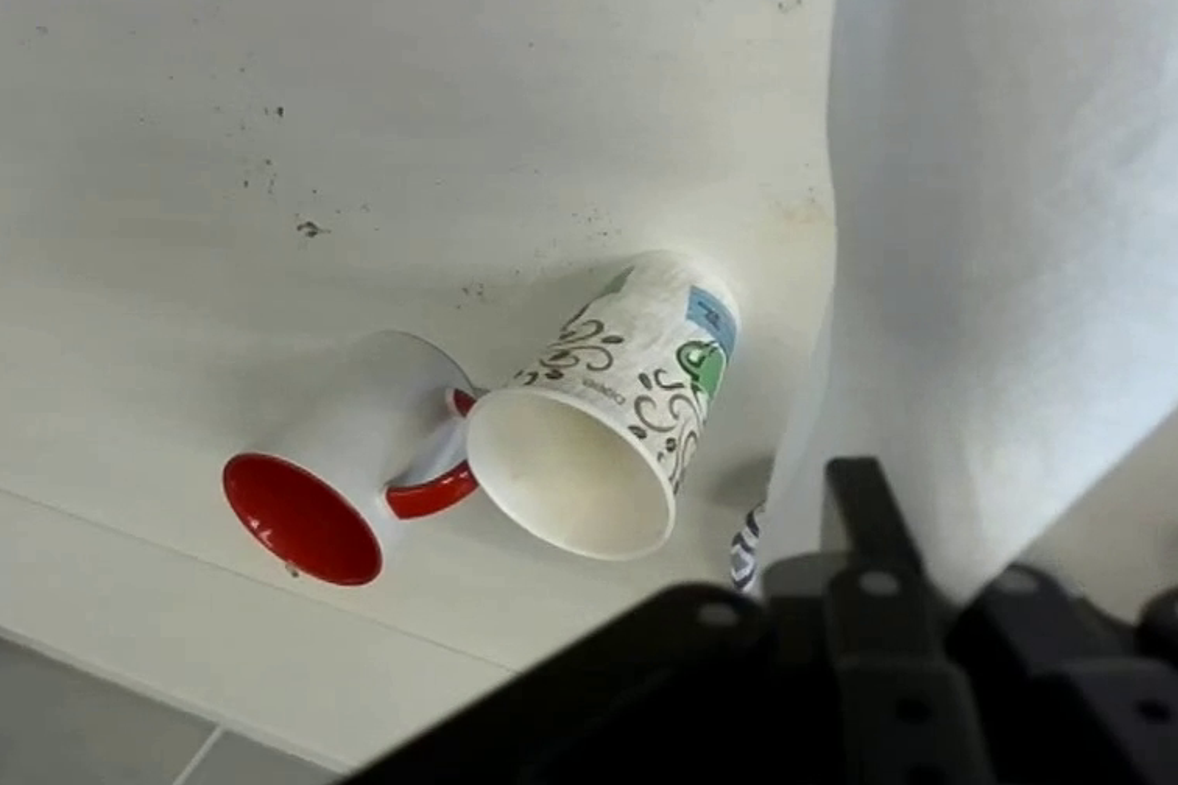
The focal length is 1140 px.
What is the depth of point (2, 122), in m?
0.61
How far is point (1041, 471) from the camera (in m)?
0.14
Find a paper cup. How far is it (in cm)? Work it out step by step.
Pixel: (566, 492)
Endpoints: (547, 539), (647, 256)
Size in the image = √((647 - 547)² + (539 - 256)²) = 300 px
Physical size ≈ 12.7 cm
Distance = focal length · physical size / size in the image = 1140 · 12.7 / 300 = 48.3 cm
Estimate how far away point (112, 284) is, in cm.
67.7
